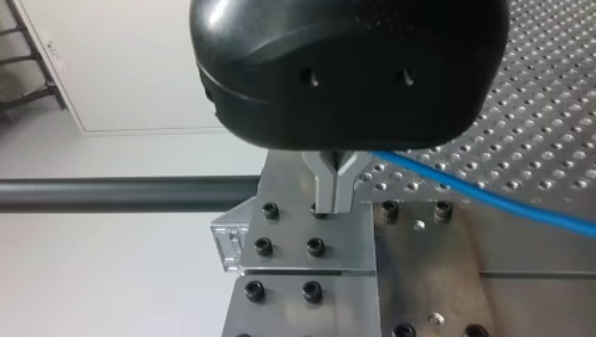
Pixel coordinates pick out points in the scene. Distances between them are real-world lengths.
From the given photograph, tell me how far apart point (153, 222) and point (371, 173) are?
1.107 metres

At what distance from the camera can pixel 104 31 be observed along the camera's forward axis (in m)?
1.385

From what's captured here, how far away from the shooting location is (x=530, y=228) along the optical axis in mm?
239

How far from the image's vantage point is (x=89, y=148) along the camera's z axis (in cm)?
159.5

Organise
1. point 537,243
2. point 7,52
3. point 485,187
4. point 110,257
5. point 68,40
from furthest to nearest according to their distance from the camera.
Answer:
point 7,52 → point 68,40 → point 110,257 → point 485,187 → point 537,243

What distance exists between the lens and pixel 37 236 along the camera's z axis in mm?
1271

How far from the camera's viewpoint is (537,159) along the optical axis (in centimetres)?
28.4

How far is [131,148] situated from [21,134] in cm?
53.9

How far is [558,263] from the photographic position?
21.8 cm

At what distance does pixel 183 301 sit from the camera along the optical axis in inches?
41.76

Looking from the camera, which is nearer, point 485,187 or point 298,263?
point 298,263

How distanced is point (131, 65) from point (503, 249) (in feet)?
4.839

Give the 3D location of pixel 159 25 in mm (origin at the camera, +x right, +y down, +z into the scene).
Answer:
(-452, -492, 1352)

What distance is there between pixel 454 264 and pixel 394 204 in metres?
0.048

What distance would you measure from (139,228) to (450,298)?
119.3cm

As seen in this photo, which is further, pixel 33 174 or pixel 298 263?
pixel 33 174

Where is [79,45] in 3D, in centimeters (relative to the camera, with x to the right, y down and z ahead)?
(-74.4, -45.4, 142.8)

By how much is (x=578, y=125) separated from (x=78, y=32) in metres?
1.504

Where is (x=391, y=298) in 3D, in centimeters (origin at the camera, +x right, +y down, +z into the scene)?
(4.2, 5.6, 20.5)

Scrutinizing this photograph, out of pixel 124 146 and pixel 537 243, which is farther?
pixel 124 146

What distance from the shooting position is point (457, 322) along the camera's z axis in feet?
0.633

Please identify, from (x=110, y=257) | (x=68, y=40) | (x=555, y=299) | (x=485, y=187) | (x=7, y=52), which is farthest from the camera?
(x=7, y=52)

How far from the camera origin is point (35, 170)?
1.513 m
